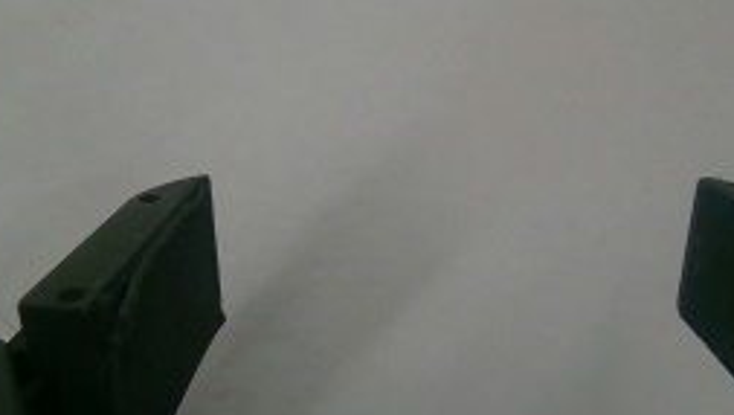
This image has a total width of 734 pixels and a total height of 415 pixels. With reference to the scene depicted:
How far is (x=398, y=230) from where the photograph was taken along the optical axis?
0.159 m

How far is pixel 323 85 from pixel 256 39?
0.86 inches

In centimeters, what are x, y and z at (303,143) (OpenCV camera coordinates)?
(-1.6, -1.6, 16.2)

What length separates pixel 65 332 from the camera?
0.219ft

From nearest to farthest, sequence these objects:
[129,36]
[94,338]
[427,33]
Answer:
[94,338]
[129,36]
[427,33]

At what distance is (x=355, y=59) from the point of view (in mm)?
175

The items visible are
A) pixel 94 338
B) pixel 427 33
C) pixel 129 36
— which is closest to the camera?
pixel 94 338

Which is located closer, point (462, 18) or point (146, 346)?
point (146, 346)

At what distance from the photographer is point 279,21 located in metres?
0.173

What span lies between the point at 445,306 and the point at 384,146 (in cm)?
4.5

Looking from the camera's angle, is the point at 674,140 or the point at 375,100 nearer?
the point at 375,100

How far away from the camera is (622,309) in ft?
0.543

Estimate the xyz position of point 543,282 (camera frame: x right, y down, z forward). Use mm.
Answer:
(46, 20, 163)

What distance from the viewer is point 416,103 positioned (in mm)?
174

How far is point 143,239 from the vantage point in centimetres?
8.0

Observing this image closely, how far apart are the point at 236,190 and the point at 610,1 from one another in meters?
0.141

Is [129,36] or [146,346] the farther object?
[129,36]

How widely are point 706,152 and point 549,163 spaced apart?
0.057m

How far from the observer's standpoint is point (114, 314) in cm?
7.0

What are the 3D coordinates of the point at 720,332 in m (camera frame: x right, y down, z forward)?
(0.052, 0.018, 0.091)

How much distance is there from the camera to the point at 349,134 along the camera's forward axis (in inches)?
6.54

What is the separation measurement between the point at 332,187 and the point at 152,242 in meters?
0.082

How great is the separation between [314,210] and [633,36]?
0.413 ft
